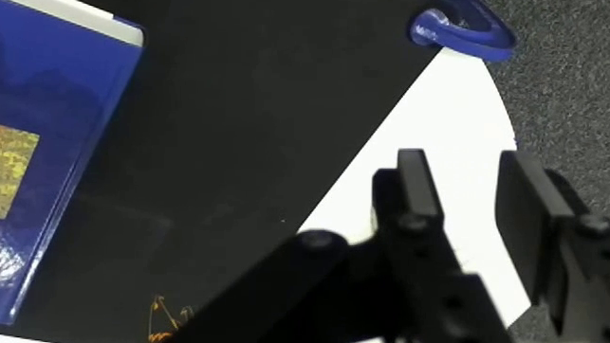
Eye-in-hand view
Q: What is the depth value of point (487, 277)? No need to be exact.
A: Estimated at 62cm.
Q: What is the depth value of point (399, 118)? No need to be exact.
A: Estimated at 52cm.
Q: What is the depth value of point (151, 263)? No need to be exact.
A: Estimated at 56cm.
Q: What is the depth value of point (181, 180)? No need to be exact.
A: Estimated at 51cm.
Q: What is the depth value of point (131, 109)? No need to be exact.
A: Estimated at 46cm.
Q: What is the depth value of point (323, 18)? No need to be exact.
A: Estimated at 44cm.
